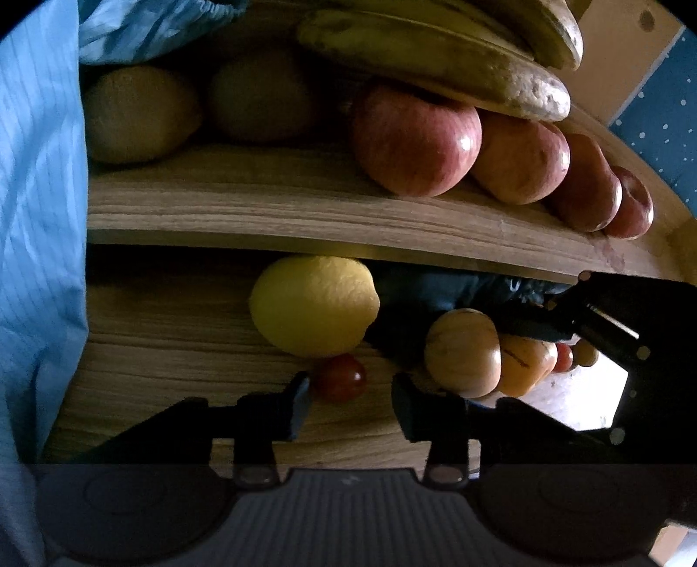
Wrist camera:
Q1. What depth does the camera see the surface at [481, 50] at?
A1. 0.085m

Q2. What depth does the camera see the surface at [383, 154] at?
A2. 0.121m

Q3. What depth does the camera see the surface at [310, 434] at?
A3. 0.158m

Q4. What depth does the camera see the surface at [371, 374] at?
A4. 0.181m

Q5. What depth does the camera see the surface at [454, 332] at?
A5. 0.161m

